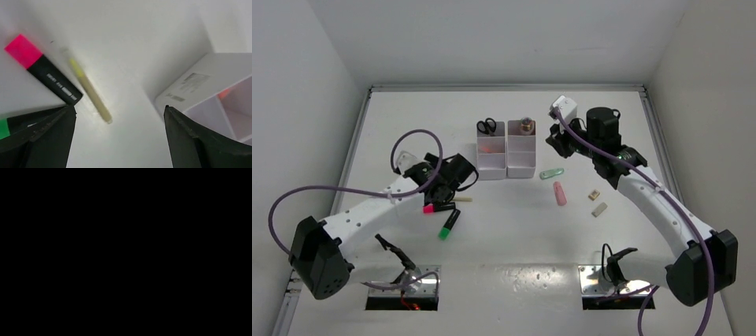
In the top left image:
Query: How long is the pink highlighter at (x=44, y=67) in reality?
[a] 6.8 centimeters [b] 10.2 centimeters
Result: b
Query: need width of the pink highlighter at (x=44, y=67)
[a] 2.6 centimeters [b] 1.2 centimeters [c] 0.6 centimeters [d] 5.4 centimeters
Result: a
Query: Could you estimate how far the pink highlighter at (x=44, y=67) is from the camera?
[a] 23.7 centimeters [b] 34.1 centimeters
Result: a
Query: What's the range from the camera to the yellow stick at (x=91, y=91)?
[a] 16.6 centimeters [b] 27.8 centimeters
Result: b
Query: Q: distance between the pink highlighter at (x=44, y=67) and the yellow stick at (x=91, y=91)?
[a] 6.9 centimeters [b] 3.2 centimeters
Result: a
